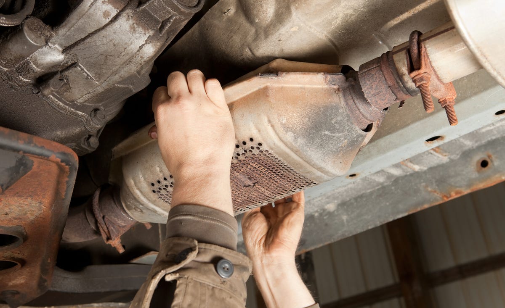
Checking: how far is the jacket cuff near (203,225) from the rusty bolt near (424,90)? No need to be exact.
34 centimeters
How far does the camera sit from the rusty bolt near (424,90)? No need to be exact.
98 centimeters
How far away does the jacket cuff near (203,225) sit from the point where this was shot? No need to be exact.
95 centimeters
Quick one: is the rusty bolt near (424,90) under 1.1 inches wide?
yes
